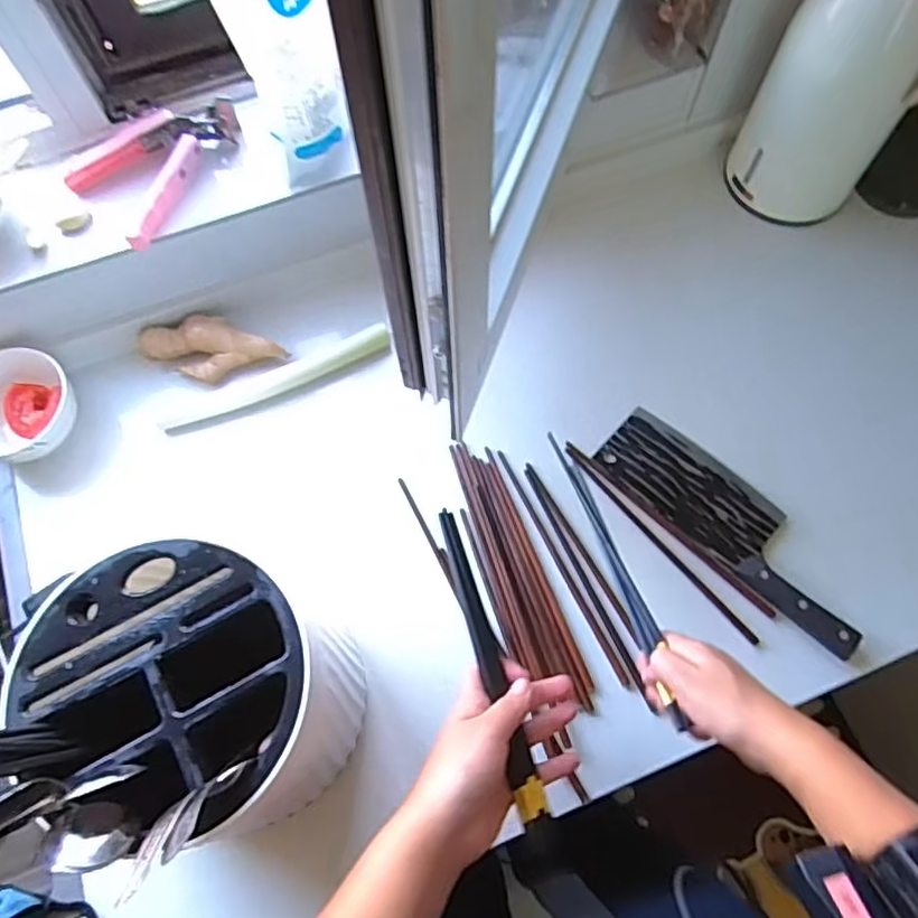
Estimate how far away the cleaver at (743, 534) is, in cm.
65.0
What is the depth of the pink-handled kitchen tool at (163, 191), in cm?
66.0
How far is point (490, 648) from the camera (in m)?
0.486
